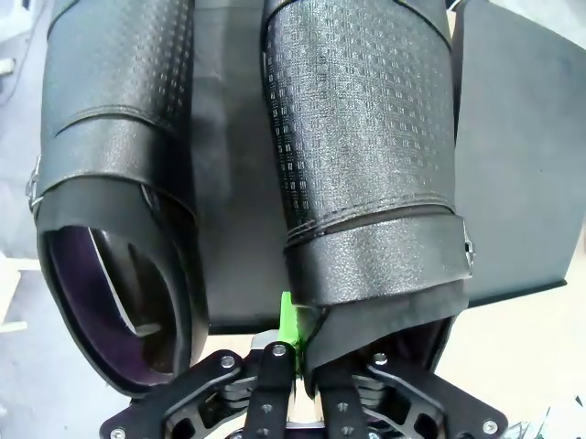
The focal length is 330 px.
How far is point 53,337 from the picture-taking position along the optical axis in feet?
3.713

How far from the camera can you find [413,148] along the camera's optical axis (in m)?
0.095

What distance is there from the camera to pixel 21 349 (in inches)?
43.75

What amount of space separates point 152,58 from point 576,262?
22.02 inches

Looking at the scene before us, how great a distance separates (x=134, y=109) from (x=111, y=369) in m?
0.129

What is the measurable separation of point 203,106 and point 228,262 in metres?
0.102

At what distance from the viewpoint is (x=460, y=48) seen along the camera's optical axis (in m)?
0.184

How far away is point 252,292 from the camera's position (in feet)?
0.753

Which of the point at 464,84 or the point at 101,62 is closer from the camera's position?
the point at 101,62

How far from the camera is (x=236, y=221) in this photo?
0.208m

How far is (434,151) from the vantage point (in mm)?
99

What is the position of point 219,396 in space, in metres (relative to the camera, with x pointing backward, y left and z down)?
(-0.095, 0.024, 0.057)

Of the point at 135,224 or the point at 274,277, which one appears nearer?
the point at 135,224

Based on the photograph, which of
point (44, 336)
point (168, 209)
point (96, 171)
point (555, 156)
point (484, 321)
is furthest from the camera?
point (44, 336)

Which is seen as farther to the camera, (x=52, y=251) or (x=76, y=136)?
(x=52, y=251)

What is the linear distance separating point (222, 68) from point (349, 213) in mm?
127

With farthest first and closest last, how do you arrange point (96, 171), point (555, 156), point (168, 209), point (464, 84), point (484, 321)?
point (484, 321), point (555, 156), point (464, 84), point (168, 209), point (96, 171)

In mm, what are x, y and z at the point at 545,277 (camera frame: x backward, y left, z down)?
(-279, -272, 61)

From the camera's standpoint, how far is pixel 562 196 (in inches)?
9.52

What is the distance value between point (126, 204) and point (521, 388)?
1.858 ft

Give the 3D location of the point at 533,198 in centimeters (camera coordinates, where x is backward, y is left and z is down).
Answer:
(-23.7, -21.2, -1.9)

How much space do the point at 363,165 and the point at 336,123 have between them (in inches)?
0.58

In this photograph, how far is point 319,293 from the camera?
0.095 meters
